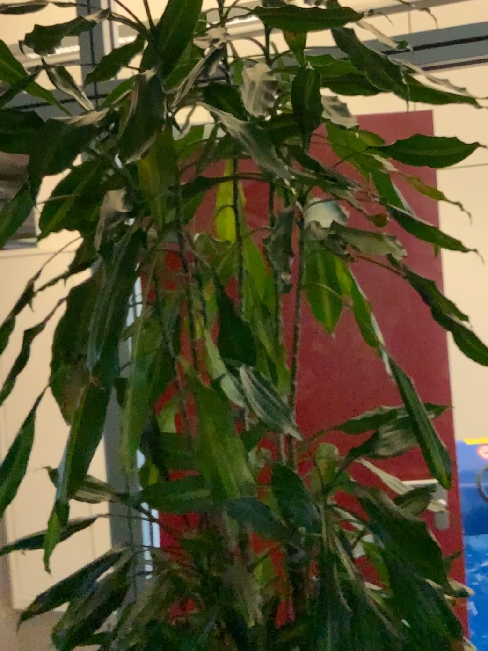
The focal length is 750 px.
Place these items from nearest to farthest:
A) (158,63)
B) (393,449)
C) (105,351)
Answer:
(105,351) → (158,63) → (393,449)

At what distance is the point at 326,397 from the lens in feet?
7.09

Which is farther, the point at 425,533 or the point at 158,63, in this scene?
the point at 158,63

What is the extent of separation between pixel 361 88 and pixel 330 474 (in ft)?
2.21

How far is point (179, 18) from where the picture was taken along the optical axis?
3.40 ft

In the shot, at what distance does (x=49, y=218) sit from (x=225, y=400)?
1.18 feet

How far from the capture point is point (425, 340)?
2.19 metres

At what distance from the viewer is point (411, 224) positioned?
1.12 meters

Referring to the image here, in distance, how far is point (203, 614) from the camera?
1144mm

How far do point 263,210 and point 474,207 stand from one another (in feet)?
9.18

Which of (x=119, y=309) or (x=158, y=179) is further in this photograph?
(x=158, y=179)

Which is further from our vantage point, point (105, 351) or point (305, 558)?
point (305, 558)

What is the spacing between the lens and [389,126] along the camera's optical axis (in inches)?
83.4

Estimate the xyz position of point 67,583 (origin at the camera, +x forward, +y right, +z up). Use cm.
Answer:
(109, -25, -36)

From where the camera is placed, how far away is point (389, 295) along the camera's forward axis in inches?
85.0

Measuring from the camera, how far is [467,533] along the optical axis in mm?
2212

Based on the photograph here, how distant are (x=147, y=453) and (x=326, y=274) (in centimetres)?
47

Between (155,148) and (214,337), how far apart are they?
33 cm

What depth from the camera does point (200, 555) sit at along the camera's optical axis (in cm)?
115

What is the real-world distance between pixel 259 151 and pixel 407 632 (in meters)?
0.67

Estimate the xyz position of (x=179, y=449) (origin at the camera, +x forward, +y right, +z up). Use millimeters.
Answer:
(1253, -106, -203)

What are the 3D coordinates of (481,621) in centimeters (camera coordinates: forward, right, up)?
(222, 69, -86)

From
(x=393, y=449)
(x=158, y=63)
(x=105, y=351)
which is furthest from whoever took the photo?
(x=393, y=449)
